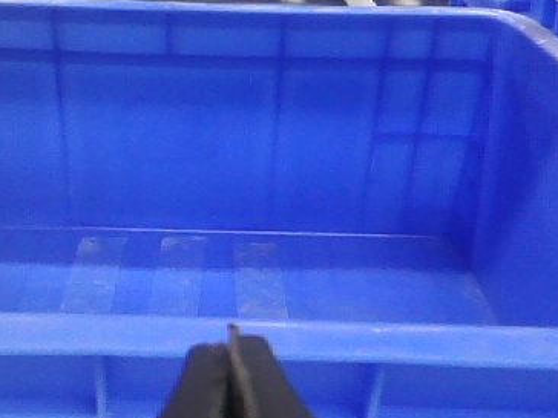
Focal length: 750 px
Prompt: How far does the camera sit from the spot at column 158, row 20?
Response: 44.3 centimetres

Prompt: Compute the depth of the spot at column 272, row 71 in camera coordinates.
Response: 46.6 centimetres

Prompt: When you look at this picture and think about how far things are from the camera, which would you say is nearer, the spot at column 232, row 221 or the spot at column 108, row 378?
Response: the spot at column 108, row 378

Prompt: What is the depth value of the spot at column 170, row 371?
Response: 18.6 centimetres

